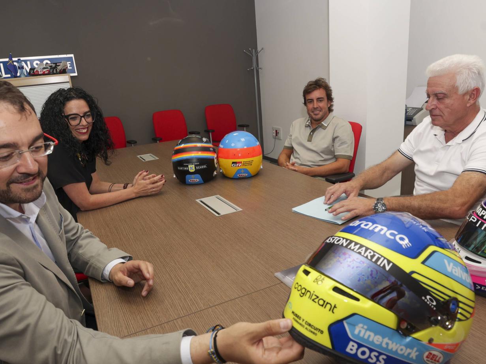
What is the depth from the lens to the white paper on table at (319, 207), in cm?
170.8
